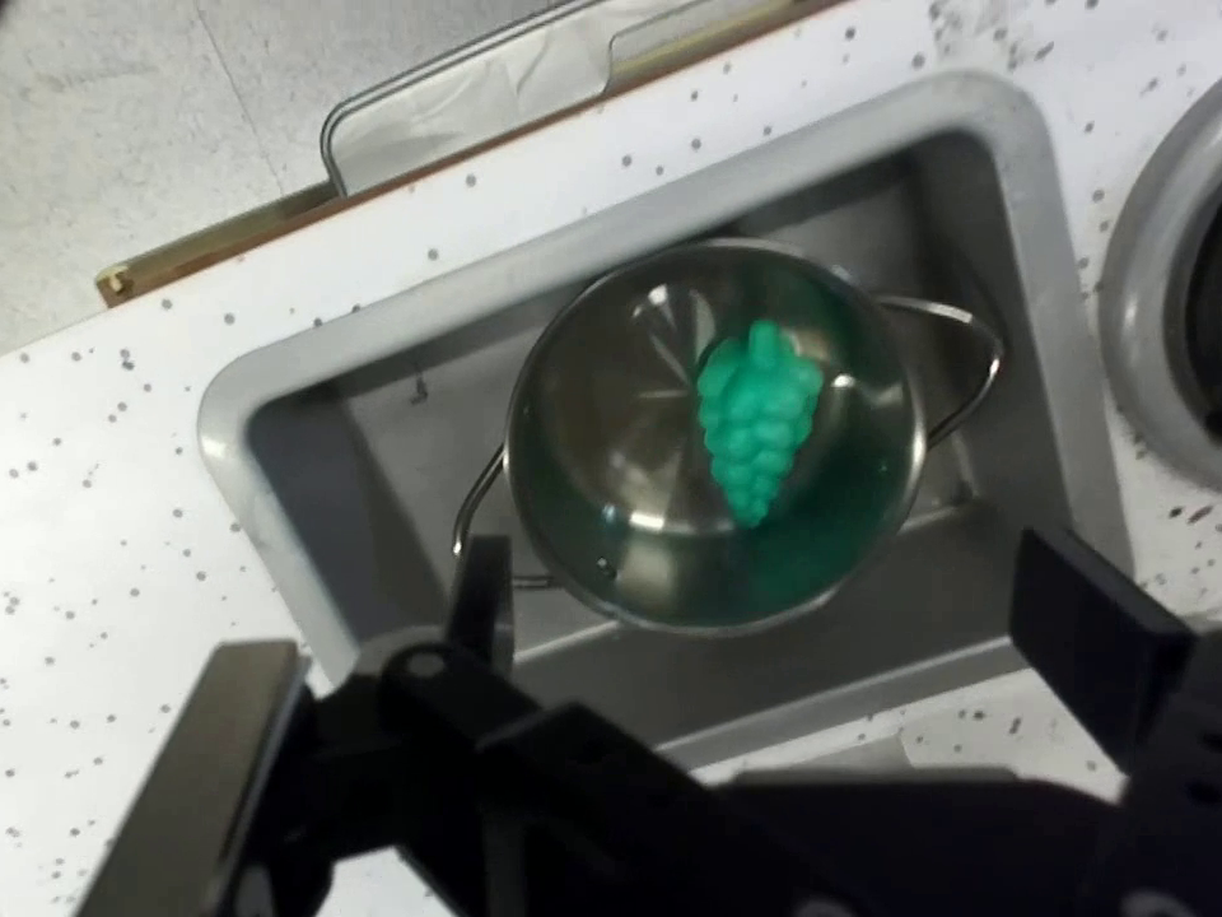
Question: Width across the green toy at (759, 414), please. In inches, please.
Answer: I'd say 1.4in.

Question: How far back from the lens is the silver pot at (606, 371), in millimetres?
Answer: It's about 300mm away.

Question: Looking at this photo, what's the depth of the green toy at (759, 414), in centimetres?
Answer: Close to 28.7cm.

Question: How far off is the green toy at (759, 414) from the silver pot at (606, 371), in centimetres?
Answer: roughly 5.1cm

